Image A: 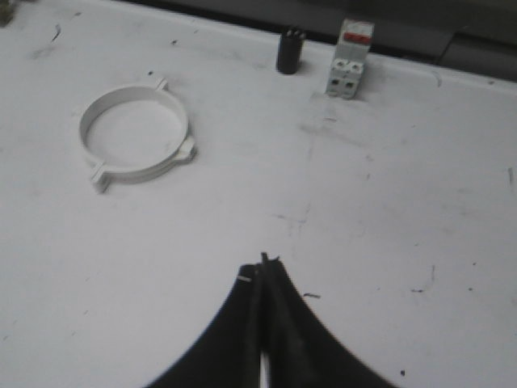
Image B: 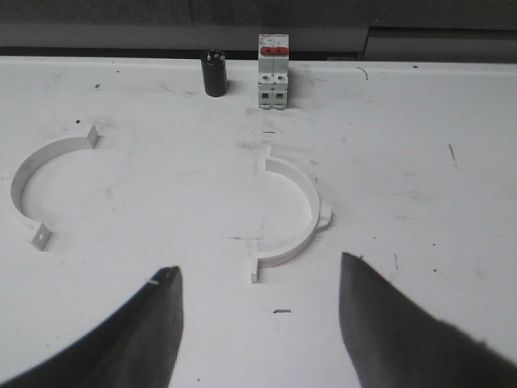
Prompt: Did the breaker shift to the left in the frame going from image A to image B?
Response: Yes

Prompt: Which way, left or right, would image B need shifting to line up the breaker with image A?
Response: Right

